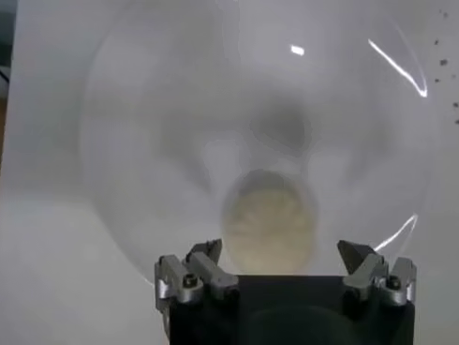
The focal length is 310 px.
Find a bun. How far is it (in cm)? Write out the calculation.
Position in the image: (270, 219)
Endpoints: (224, 231), (313, 231)
Size in pixels = 313 − 224 = 89 px
Actual size ≈ 8.5 cm
Distance = focal length × actual size / size in pixels = 310 × 8.5 / 89 = 29.6 cm
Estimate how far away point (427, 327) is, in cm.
32.4
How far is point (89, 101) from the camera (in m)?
0.246
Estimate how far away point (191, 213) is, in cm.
28.0
